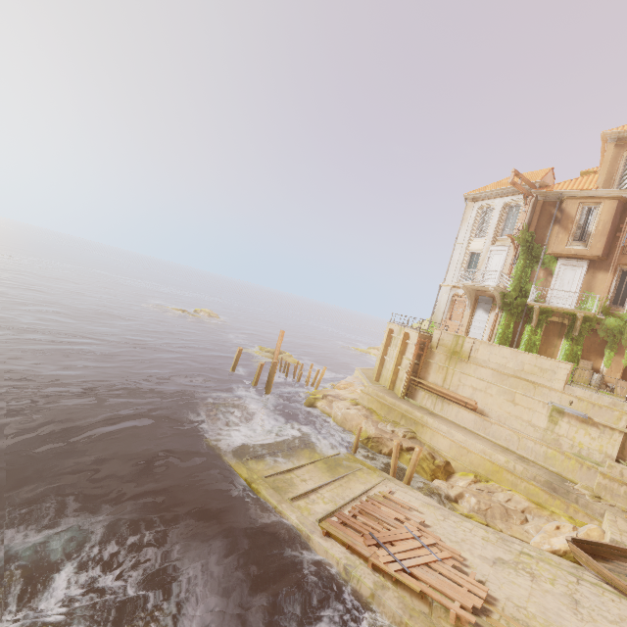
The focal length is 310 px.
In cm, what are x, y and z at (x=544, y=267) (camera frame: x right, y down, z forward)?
(1674, -331, 2275)

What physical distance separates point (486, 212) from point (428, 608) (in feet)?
91.3

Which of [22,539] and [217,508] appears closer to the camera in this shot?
[22,539]

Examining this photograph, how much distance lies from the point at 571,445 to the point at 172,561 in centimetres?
1874

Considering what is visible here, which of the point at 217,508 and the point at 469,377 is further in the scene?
the point at 469,377

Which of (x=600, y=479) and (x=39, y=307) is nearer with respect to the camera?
(x=600, y=479)

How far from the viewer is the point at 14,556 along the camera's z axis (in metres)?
8.80

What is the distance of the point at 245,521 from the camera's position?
12.1 metres

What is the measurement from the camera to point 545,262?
22.7m

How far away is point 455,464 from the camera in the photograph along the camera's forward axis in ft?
60.0

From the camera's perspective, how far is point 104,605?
8.04 metres

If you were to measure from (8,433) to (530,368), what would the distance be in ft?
87.1

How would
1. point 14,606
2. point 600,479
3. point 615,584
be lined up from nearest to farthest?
point 14,606, point 615,584, point 600,479

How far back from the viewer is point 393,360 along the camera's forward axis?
88.2 ft

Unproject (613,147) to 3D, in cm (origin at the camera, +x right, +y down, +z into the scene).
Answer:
(2007, -1110, 2095)

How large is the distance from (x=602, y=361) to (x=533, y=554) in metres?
14.4

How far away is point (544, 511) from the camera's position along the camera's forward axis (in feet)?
47.3

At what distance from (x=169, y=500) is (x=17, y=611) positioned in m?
5.37

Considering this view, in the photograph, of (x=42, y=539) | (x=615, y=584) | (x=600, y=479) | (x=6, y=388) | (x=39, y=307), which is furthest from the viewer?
(x=39, y=307)

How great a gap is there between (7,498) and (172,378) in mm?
14911

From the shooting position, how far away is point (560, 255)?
71.9 ft

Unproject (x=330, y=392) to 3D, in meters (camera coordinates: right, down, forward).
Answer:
(1.50, 6.91, 27.47)

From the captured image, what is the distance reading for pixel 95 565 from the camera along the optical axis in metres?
9.03
